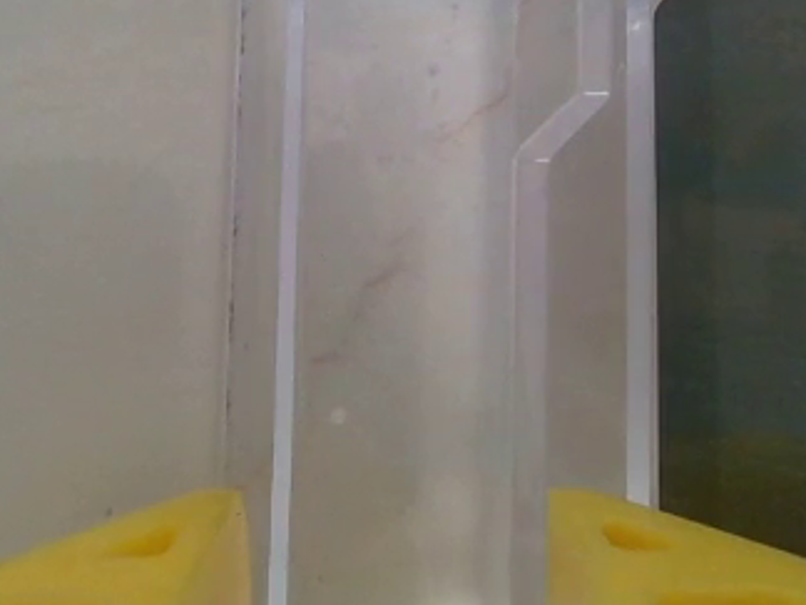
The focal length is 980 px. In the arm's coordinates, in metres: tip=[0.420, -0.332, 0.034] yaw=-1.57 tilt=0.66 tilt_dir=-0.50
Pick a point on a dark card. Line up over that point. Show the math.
Dark card: at (794, 324)
Going straight down, the gripper lands at: (335, 503)
Offset right in the picture: about 0.046 m
Offset up in the picture: about 0.019 m
Picture right, in the arm's axes = (cos(yaw), sin(yaw)) = (cos(-1.57), sin(-1.57)) = (0.001, -1.000)
Picture up, in the arm's axes = (-sin(yaw), cos(yaw)) = (1.000, 0.001)
Move = offset right * picture right + offset up * picture up = 0.046 * (0.001, -1.000) + 0.019 * (1.000, 0.001) = (0.019, -0.046) m
New position = tip + move = (0.420, -0.332) + (0.019, -0.046) = (0.439, -0.378) m
Length of the move = sqrt(0.019^2 + (-0.046)^2) = 0.050 m
Lined up to begin with (within 0.02 m)? 0.050 >= 0.02, so no
